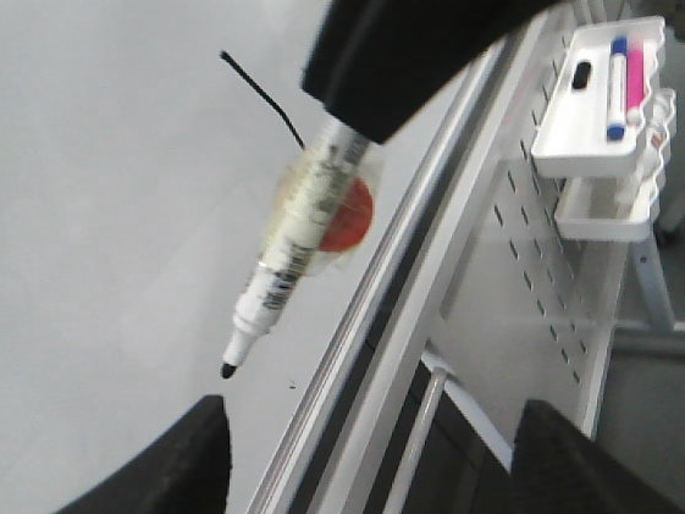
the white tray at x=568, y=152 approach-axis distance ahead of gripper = 15.9 in.
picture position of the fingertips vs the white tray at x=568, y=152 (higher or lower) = Lower.
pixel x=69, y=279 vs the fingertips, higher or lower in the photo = Higher.
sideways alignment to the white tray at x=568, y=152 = Right by 6.6 in.
